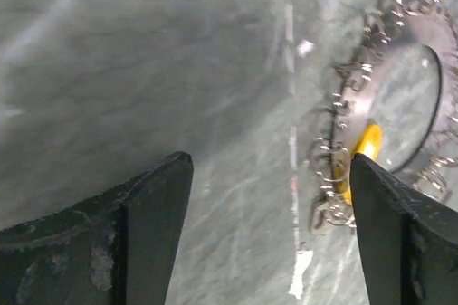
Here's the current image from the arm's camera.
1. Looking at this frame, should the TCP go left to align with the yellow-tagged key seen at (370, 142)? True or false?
False.
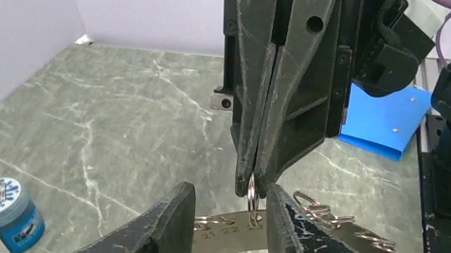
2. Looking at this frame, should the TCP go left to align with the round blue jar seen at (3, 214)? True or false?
True.
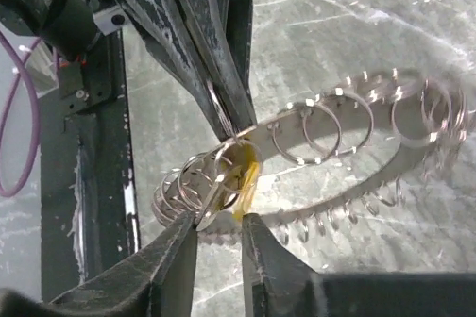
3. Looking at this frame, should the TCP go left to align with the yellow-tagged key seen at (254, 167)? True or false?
False.
